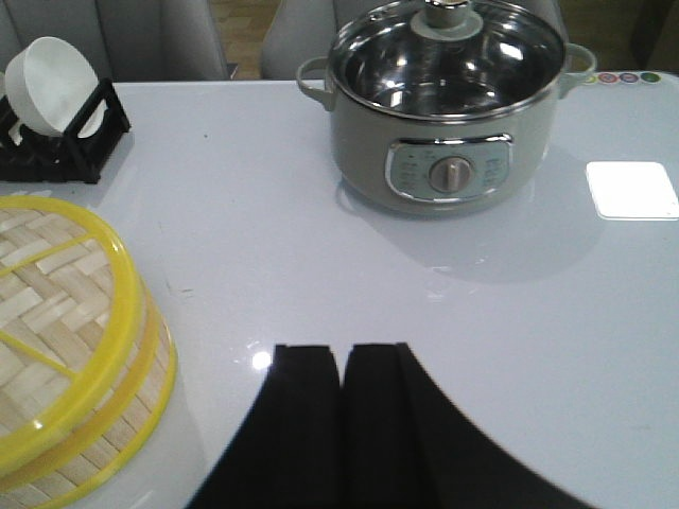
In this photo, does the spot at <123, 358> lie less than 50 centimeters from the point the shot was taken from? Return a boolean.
True
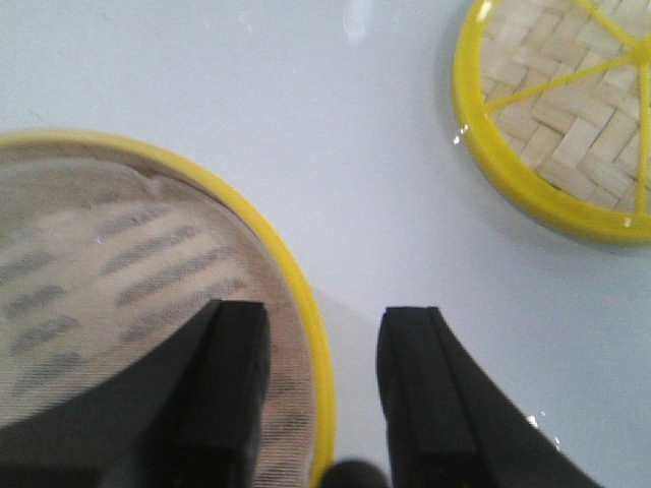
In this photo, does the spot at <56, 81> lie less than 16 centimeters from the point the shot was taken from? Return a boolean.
False
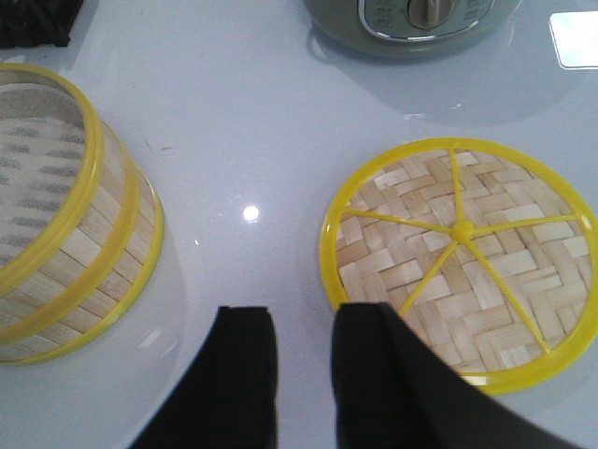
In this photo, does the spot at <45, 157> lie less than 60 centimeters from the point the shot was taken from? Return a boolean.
True
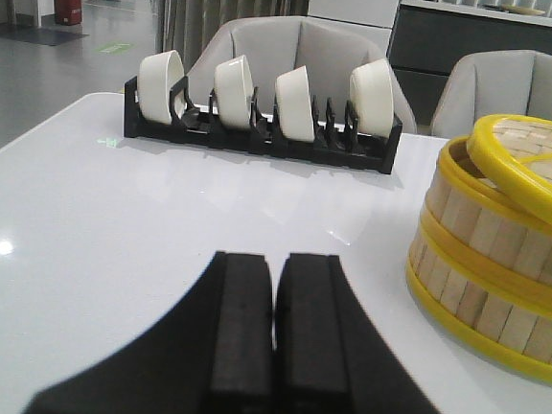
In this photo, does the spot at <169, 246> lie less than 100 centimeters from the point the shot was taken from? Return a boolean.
True
